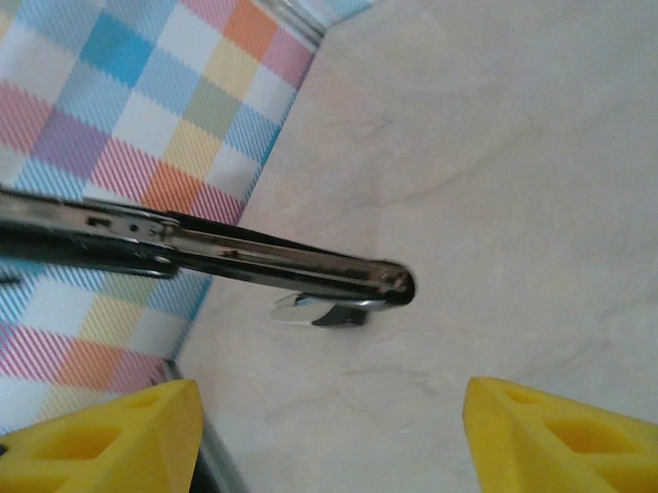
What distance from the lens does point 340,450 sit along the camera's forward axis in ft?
1.212

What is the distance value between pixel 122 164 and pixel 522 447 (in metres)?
0.758

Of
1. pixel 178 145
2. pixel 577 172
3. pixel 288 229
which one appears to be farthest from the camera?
pixel 178 145

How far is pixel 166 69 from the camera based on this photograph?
2.317 feet

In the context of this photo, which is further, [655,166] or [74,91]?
[74,91]

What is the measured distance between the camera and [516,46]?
39.1 centimetres

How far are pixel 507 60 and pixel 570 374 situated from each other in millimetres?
301

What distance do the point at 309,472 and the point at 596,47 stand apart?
0.450m

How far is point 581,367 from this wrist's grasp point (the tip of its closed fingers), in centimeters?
22.6

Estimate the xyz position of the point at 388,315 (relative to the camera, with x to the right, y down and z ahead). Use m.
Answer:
(0.061, 0.065, 0.387)

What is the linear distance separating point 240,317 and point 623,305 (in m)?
0.487

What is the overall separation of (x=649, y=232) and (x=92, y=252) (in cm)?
31.9

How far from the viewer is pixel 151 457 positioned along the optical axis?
6.9cm

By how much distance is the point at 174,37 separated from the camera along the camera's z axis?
0.704 meters

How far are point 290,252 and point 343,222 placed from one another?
0.287 metres

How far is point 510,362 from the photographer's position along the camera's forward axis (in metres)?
0.283

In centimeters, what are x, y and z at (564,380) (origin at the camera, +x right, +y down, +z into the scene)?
(15.2, 8.4, 25.2)

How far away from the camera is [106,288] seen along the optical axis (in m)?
0.718

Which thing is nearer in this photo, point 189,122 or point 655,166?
point 655,166

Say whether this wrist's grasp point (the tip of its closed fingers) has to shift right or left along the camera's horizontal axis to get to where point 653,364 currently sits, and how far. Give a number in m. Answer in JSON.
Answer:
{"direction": "right", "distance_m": 0.182}

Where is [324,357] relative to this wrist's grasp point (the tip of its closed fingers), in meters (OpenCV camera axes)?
(-0.001, 0.083, 0.341)

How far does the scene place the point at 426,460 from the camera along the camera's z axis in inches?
11.91

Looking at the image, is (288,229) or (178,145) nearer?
(288,229)

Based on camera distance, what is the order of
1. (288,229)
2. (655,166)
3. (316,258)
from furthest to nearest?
(288,229) > (655,166) > (316,258)

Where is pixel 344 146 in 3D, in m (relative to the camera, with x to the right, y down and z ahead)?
(0.029, -0.143, 0.569)

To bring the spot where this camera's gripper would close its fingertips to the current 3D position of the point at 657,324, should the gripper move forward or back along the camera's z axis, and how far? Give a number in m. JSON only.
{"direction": "forward", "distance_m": 0.136}

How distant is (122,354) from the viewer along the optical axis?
755 mm
